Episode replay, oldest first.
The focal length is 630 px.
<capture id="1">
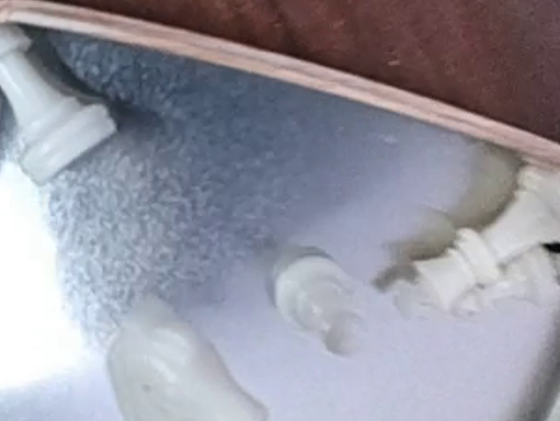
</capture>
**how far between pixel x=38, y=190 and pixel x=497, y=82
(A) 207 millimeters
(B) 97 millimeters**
B

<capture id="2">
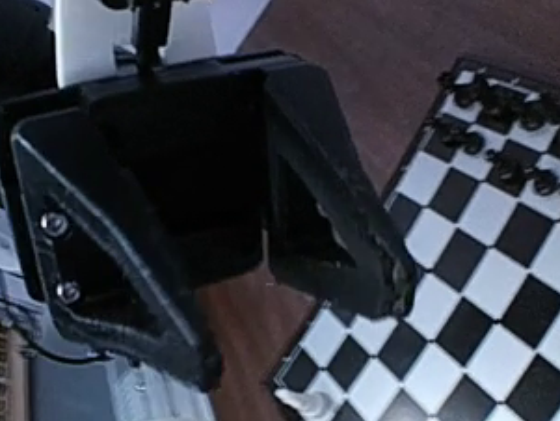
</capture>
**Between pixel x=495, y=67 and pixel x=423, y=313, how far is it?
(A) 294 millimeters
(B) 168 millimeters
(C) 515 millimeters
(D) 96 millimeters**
B

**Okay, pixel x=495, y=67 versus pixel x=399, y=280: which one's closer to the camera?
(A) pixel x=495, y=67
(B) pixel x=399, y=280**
B

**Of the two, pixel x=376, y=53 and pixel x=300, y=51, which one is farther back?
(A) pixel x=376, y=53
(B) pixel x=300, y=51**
B

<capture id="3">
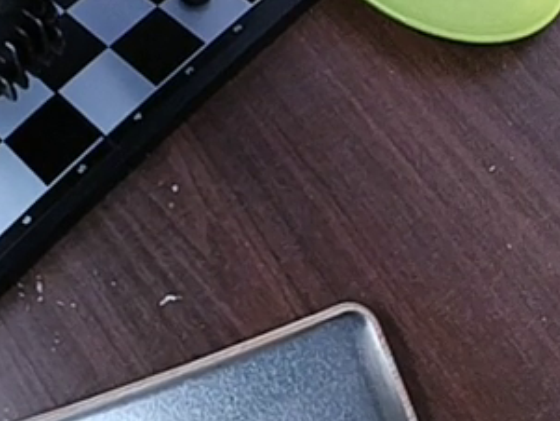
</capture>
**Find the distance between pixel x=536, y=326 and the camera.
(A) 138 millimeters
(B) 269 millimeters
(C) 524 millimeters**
B

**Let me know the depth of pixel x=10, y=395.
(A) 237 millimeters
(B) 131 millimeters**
A

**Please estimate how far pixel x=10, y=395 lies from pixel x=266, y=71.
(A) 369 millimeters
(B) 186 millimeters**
B

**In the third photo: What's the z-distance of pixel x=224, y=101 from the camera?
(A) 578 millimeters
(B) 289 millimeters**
B

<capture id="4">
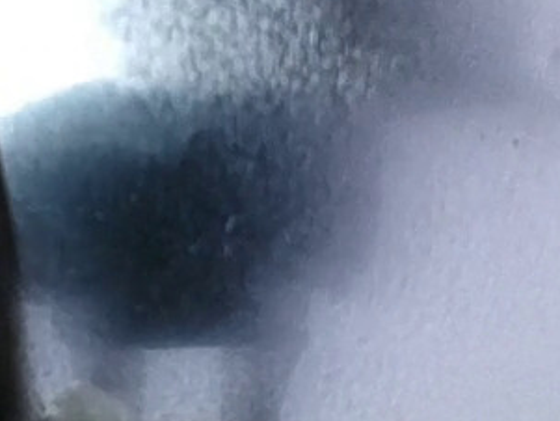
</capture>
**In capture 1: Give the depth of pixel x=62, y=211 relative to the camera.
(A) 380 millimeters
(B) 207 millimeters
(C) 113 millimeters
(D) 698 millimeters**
C

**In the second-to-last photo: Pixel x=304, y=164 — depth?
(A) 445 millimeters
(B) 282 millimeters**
B

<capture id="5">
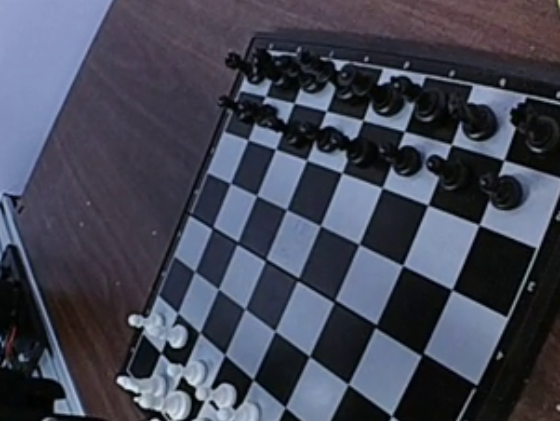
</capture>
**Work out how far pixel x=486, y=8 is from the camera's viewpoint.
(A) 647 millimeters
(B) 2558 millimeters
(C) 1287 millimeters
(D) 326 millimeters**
D

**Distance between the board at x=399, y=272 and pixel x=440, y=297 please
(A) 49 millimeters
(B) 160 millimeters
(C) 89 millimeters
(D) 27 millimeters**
D

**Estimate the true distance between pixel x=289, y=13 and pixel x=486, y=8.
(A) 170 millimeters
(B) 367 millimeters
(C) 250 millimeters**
A

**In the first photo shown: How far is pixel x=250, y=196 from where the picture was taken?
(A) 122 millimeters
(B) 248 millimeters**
A

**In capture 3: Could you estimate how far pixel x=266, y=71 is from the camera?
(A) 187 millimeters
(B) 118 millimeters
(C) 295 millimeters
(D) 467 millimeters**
C

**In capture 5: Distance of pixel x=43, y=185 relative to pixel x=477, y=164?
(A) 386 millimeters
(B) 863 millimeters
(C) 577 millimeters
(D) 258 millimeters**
C

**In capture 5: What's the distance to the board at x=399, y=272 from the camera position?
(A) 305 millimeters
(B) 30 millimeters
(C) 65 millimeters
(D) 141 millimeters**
A

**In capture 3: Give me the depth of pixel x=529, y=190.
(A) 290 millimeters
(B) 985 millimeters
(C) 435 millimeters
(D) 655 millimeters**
A

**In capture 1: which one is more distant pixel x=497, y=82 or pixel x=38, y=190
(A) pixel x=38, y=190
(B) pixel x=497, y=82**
B

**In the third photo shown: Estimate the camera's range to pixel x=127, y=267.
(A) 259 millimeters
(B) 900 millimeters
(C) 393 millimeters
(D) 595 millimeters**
A

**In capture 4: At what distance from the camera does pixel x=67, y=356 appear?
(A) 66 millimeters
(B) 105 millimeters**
A

